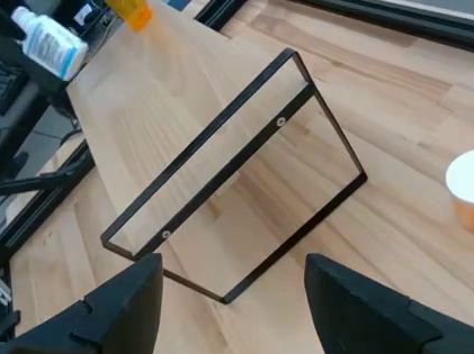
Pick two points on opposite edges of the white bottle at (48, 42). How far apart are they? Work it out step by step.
Physical size ≈ 9.8 cm
Edges: (11, 18), (81, 65)
Size in the image = √((81 - 11)² + (65 - 18)²) = 84 px
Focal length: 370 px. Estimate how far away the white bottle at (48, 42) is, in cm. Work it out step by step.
Distance = focal length × physical size / size in the image = 370 × 9.8 / 84 = 43.2 cm
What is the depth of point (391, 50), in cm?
42.9
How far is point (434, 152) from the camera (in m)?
0.346
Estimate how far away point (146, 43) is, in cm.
48.2
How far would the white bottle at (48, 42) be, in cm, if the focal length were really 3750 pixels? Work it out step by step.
Distance = focal length × physical size / size in the image = 3750 × 9.8 / 84 = 437.5 cm
